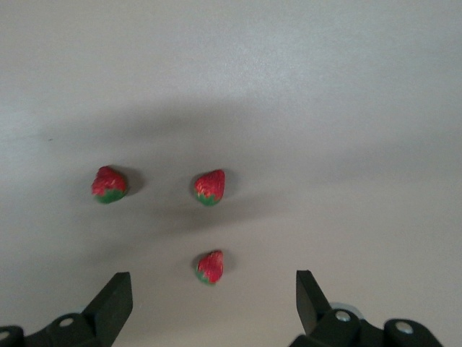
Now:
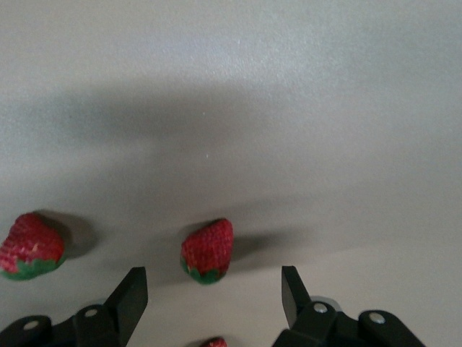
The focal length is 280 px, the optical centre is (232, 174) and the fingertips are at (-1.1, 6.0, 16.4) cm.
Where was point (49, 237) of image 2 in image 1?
[119, 178]
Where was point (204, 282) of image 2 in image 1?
[207, 204]
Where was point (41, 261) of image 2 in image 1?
[116, 190]
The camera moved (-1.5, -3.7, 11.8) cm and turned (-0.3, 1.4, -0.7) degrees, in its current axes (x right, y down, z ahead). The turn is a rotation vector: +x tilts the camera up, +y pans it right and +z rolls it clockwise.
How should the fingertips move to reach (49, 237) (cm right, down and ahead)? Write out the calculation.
Match in image 1: (119, 178)
Lens distortion: small
With the camera's turn undone = (119, 178) rotated by (0.3, -1.4, 0.7) degrees = (111, 175)
Shift in x = 111 - 49 = 62 px
Pixels from centre = 111 - 232 = -121 px
Depth = (focal length * move right - pixels from centre * move ahead) / shift = (280 * (-1.5) - (-121) * 11.8) / 62 = (-420 - (-1427.8)) / 62 = 1007.8 / 62 = 16.3 cm
Right of the camera ~ -10.8 cm
Down from the camera ~ 3.7 cm
From the fingertips = (right, down, depth) - fingertips = (-10.8, 3.7, 16.3) - (-1.1, 6.0, 16.4) = (-9.7, -2.3, -0.1) cm
Between the fingers? no
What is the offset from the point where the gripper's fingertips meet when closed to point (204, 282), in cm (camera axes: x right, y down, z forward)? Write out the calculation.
Match in image 1: (207, 204)
Lens distortion: small
With the camera's turn undone = (207, 204) rotated by (0.3, -1.4, 0.7) degrees = (200, 202)
Shift in y = 202 - 282 = -80 px
Pixels from centre = 202 - 174 = 28 px
Depth = (focal length * move down - pixels from centre * move ahead) / shift = (280 * (-3.7) - 28 * 11.8) / (-80) = (-1036 - 330.4) / (-80) = -1366.4 / (-80) = 17.1 cm
Right of the camera = (x - centre x) * depth / focal length = (204 - 232) * 17.1 / 280 = -1.7 cm
Down from the camera = (y - centre y) * depth / focal length = (282 - 174) * 17.1 / 280 = 6.6 cm
From the fingertips = (right, down, depth) - fingertips = (-1.7, 6.6, 17.1) - (-1.1, 6.0, 16.4) = (-0.6, 0.6, 0.7) cm
Between the fingers? maybe
